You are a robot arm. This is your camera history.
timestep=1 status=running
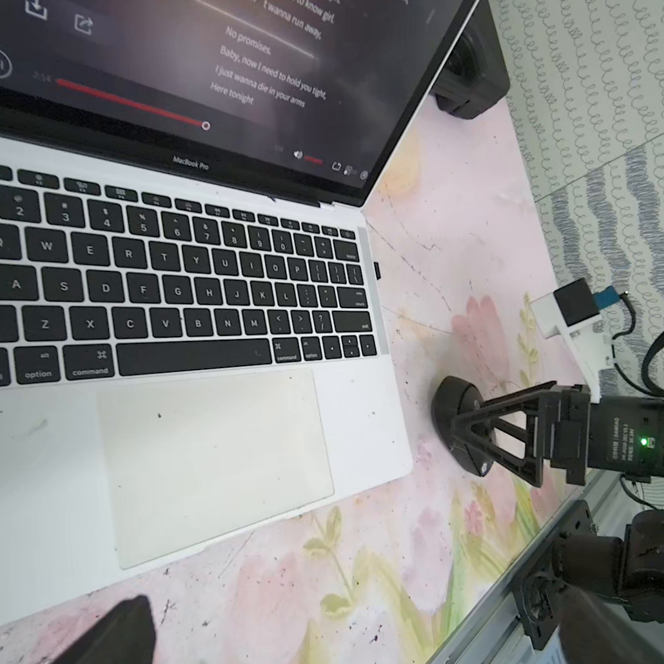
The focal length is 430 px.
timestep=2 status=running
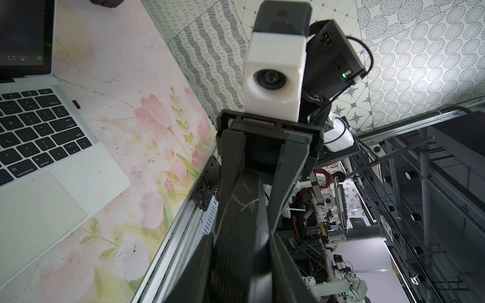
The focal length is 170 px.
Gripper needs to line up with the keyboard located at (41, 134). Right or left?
left
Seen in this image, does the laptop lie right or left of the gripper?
left
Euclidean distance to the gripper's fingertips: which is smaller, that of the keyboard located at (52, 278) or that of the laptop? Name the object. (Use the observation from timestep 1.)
the keyboard
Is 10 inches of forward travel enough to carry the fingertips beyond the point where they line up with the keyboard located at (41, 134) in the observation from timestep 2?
yes
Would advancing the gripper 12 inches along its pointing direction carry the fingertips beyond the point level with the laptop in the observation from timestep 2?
yes
